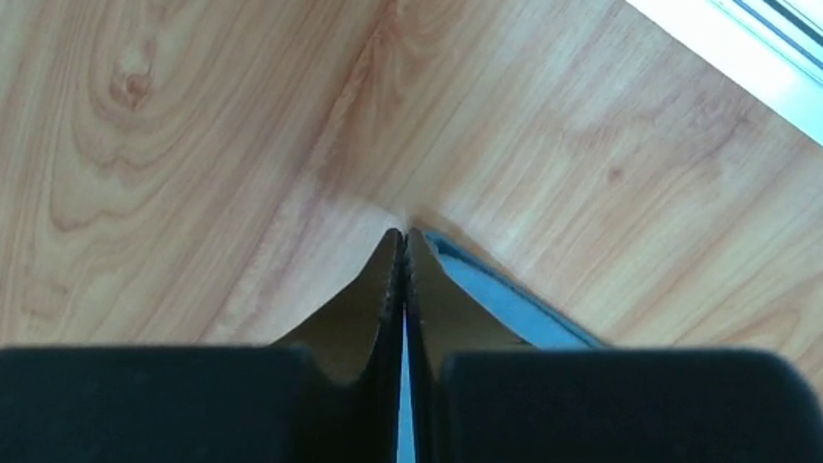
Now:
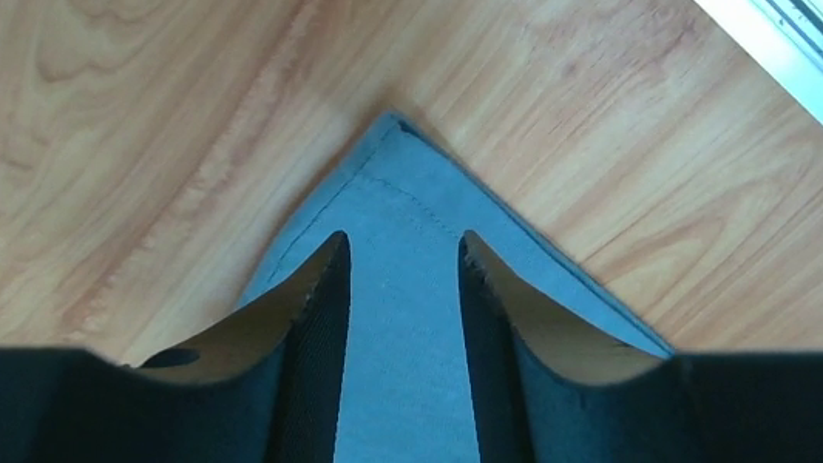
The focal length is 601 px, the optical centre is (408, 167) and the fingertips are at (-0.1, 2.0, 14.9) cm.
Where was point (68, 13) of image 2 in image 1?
[77, 163]
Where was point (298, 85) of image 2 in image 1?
[324, 213]
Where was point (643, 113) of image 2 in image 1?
[699, 210]
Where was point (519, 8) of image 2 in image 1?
[554, 116]
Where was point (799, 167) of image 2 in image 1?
out of view
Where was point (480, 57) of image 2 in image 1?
[517, 169]
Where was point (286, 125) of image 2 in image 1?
[315, 253]
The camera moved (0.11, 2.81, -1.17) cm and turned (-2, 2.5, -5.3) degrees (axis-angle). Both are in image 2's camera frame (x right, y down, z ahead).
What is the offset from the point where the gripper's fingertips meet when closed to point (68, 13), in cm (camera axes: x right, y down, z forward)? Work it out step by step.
Match in image 1: (77, 163)
Lens distortion: small
With the camera's turn undone = (77, 163) rotated by (2, -2.5, 5.3) degrees = (44, 109)
Disparity in y = 109 - 13 = 96 px
Pixels from centre = 109 - 167 = -58 px
Depth = (focal length * move down - pixels from centre * move ahead) / disparity = (601 * 2.81 - (-58) * (-1.17)) / 96 = (1688.81 - 67.86) / 96 = 1620.95 / 96 = 16.9 cm
Right of the camera ≈ -9.7 cm
Down from the camera ≈ -4.4 cm
Offset = (right, down, depth) - fingertips = (-9.7, -4.4, 16.9) - (-0.1, 2.0, 14.9) = (-9.6, -6.4, 2.0) cm
Would the fingertips close on that exact spot? no
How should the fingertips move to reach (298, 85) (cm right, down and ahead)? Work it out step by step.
Match in image 1: (324, 213)
Lens distortion: small
With the camera's turn undone = (324, 213) rotated by (2, -2.5, 5.3) degrees = (294, 183)
Disparity in y = 183 - 85 = 98 px
Pixels from centre = 183 - 167 = 16 px
Depth = (focal length * move down - pixels from centre * move ahead) / disparity = (601 * 2.81 - 16 * (-1.17)) / 98 = (1688.81 - (-18.72)) / 98 = 1707.53 / 98 = 17.4 cm
Right of the camera = (x - centre x) * depth / focal length = (298 - 408) * 17.4 / 601 = -3.2 cm
Down from the camera = (y - centre y) * depth / focal length = (85 - 167) * 17.4 / 601 = -2.4 cm
Offset = (right, down, depth) - fingertips = (-3.2, -2.4, 17.4) - (-0.1, 2.0, 14.9) = (-3.1, -4.4, 2.5) cm
Would the fingertips close on that exact spot? no
